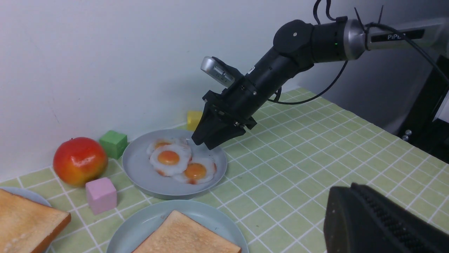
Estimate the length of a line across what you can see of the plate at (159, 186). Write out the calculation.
Real span ≈ 18.9 cm
Opposite edges: (122, 164), (227, 164)
Span in the image = 227 - 122 = 105 px
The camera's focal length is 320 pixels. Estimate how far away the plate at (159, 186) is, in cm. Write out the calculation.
Depth = focal length · real span / span in the image = 320 · 18.9 / 105 = 57.6 cm
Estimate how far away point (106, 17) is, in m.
0.496
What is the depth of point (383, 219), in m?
0.089
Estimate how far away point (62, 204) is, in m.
0.487
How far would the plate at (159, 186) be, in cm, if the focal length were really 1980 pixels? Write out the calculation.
Depth = focal length · real span / span in the image = 1980 · 18.9 / 105 = 356.4 cm
